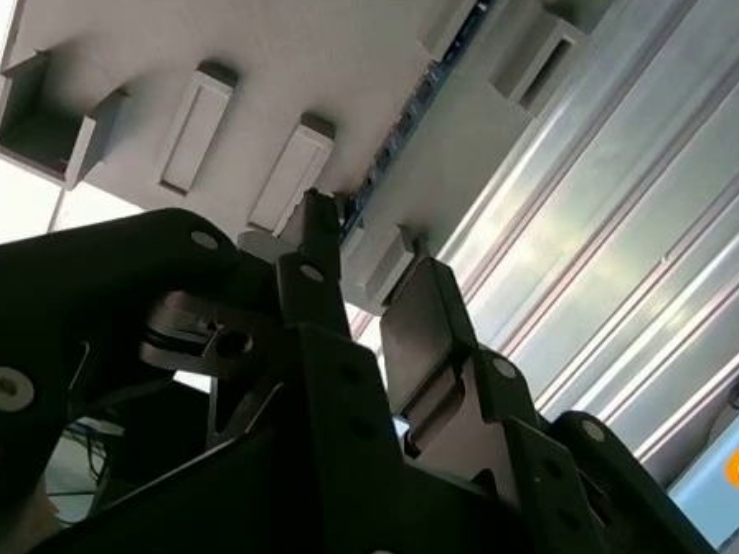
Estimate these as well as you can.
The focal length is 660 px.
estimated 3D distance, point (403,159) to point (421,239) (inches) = 1.6
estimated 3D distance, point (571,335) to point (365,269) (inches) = 4.8
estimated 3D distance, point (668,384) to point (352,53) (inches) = 10.1
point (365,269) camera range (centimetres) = 32.4
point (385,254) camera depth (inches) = 12.5
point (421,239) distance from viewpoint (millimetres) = 315
